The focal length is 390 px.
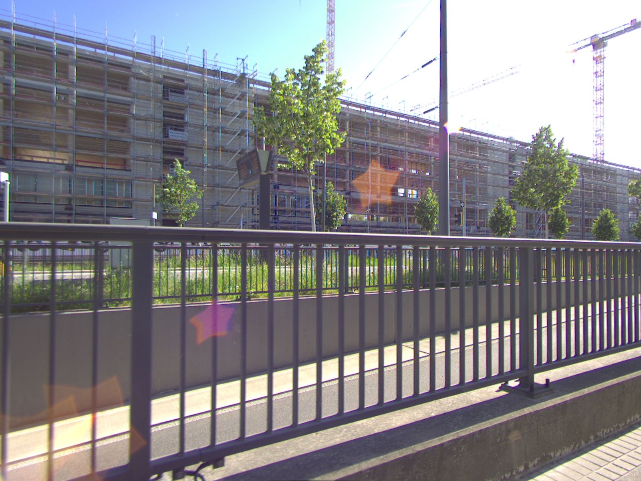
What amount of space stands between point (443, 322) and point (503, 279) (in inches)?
326

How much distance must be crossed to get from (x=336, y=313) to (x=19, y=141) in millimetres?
38303

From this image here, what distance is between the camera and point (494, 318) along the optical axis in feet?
37.3

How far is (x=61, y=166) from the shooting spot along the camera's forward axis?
37220 mm

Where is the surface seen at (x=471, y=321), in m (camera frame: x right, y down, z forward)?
(4.15, 2.15, 10.93)

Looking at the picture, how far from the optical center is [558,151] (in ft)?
48.9

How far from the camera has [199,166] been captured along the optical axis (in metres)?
43.9

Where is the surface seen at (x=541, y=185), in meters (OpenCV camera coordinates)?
(8.21, -1.95, 14.81)

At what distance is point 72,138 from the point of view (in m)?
36.9

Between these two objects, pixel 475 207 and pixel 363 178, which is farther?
pixel 475 207

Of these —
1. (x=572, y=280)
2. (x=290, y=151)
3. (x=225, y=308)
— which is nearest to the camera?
(x=572, y=280)

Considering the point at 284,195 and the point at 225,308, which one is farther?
the point at 284,195

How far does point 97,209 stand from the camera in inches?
1523

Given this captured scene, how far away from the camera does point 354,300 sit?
348 inches

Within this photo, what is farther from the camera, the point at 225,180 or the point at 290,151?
the point at 225,180

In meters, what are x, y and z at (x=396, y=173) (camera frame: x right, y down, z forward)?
(11.24, -9.59, 59.15)

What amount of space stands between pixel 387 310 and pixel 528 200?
952 cm

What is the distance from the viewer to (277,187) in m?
47.0

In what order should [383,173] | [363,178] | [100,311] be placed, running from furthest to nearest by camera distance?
[383,173]
[363,178]
[100,311]

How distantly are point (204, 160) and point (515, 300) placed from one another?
4491 centimetres

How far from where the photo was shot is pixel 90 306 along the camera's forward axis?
6166 mm

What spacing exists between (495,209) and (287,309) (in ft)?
119

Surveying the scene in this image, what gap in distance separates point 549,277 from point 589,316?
29.6 inches
